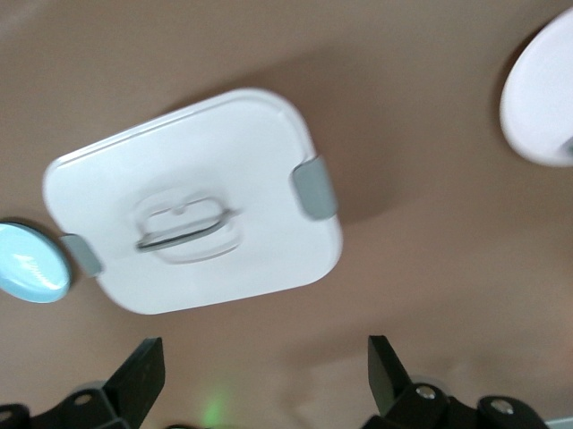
teleop check: sideways distance from claw to the grey latch at <311, 179> (cm)?
4 cm to the right
What's the depth of the grey latch at <311, 179> in this frame (cm)?
about 35 cm
Would the jaws have to travel up or down in the wrist-cam image to be aimed directly at the grey latch at <311, 179>?
up
